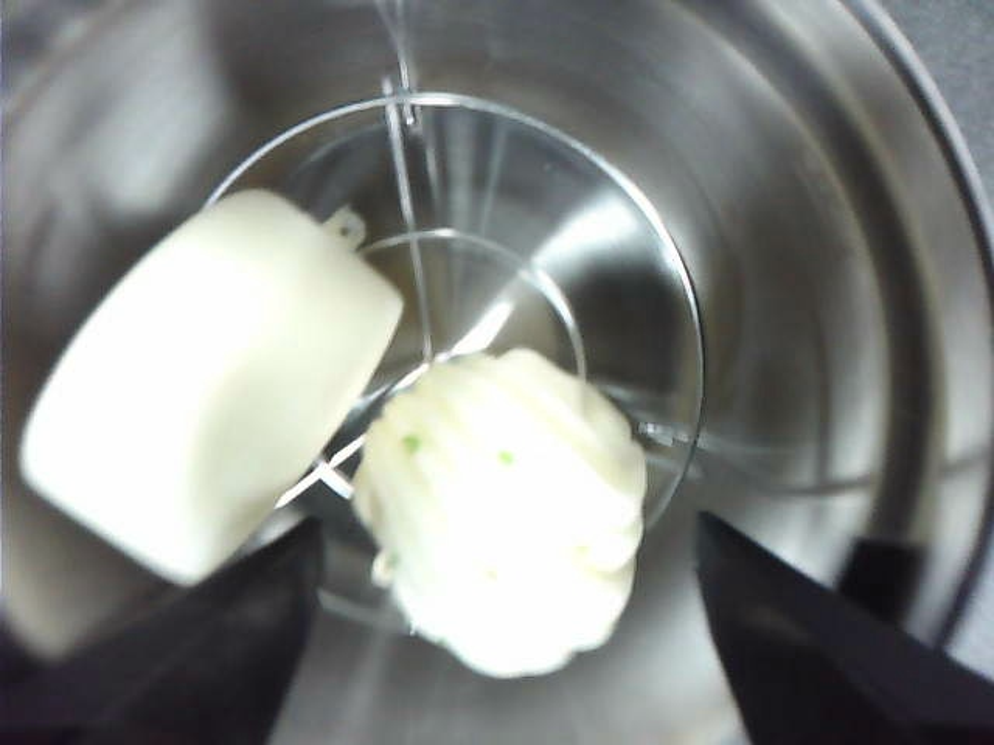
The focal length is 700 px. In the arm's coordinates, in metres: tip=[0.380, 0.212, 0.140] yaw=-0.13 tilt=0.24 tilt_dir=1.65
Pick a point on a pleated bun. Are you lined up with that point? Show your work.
Pleated bun: pixel (507, 505)
Spot straight below the gripper: (515, 538)
Error right in the picture ~ -0.001 m
Error up in the picture ~ 0.009 m
Picture right, in the arm's axes = (cos(yaw), sin(yaw)) = (cos(-0.13), sin(-0.13)) = (0.992, -0.130)
Picture up, in the arm's axes = (-sin(yaw), cos(yaw)) = (0.130, 0.992)
Move = error right * picture right + error up * picture up = -0.001 * (0.992, -0.130) + 0.009 * (0.130, 0.992) = (0.000, 0.009) m
Goal = tip + move = (0.380, 0.212) + (0.000, 0.009) = (0.380, 0.221) m
Distance to move = sqrt(0.000**2 + 0.009**2) = 0.009 m
Lined up (within 0.02 m)? 0.009 < 0.02, so yes
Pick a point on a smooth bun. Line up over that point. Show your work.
Smooth bun: pixel (201, 390)
Spot straight below the gripper: (515, 538)
Error right in the picture ~ -0.045 m
Error up in the picture ~ 0.029 m
Picture right, in the arm's axes = (cos(yaw), sin(yaw)) = (cos(-0.13), sin(-0.13)) = (0.992, -0.130)
Picture up, in the arm's axes = (-sin(yaw), cos(yaw)) = (0.130, 0.992)
Move = error right * picture right + error up * picture up = -0.045 * (0.992, -0.130) + 0.029 * (0.130, 0.992) = (-0.041, 0.035) m
Goal = tip + move = (0.380, 0.212) + (-0.041, 0.035) = (0.339, 0.247) m
Distance to move = sqrt((-0.041)**2 + 0.035**2) = 0.054 m
Lined up before the move (within 0.02 m)? 0.054 >= 0.02, so no
